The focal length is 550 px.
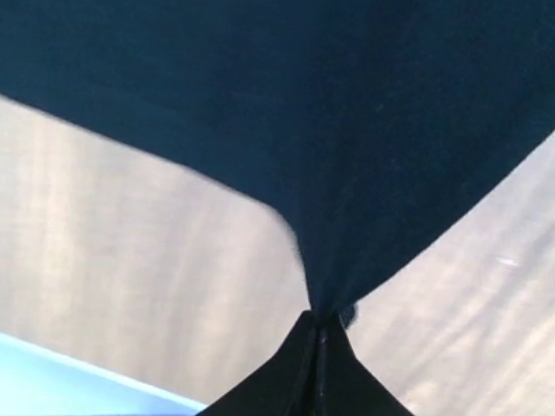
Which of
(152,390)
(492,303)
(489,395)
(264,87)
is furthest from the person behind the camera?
(152,390)

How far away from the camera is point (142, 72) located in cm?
19.8

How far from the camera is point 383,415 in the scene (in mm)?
79

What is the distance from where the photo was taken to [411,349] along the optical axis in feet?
0.82

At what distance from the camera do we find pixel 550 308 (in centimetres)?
22.0

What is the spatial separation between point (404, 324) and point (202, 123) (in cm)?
12.3

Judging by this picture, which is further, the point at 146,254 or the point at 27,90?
the point at 146,254

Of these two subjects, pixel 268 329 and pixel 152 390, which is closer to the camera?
pixel 268 329

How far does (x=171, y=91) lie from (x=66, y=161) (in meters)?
0.06

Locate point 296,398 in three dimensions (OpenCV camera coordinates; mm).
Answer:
(3, 31, 86)

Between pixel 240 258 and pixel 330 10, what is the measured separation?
0.11 metres

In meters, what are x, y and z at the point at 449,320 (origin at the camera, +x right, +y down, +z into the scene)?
(0.077, 0.050, 0.235)

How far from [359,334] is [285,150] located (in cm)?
10.0

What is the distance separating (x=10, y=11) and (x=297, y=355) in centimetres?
15.7

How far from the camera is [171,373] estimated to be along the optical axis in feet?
0.96

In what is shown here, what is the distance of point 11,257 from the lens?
10.44 inches

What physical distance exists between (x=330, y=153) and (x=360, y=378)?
0.357 feet

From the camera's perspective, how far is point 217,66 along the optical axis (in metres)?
0.19

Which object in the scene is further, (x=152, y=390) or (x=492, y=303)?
(x=152, y=390)

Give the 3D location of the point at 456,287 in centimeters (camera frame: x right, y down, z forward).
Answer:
(7.6, 3.4, 22.4)

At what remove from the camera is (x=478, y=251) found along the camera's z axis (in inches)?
8.33

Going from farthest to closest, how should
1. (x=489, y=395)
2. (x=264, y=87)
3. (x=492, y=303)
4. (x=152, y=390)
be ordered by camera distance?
(x=152, y=390), (x=489, y=395), (x=492, y=303), (x=264, y=87)

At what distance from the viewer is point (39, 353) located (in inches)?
12.08
